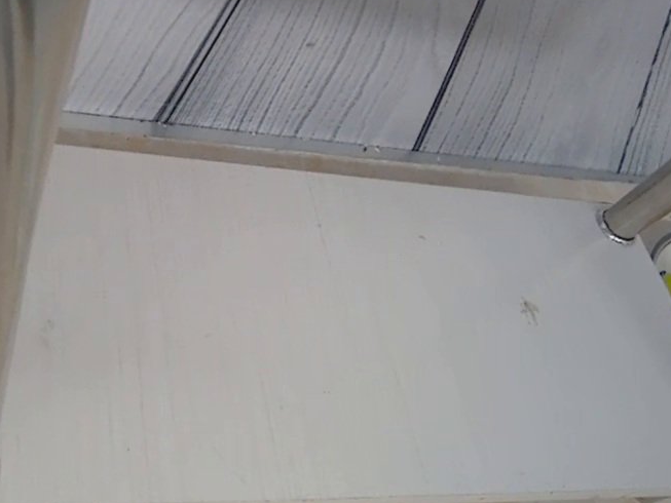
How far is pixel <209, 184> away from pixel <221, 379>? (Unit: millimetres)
117 mm
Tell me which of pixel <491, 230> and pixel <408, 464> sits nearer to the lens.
pixel <408, 464>
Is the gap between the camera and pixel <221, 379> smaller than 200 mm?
no
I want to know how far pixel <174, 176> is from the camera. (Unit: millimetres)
401 mm
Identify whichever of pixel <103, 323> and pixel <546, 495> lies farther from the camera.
pixel <546, 495>
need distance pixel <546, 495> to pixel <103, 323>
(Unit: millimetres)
255 mm
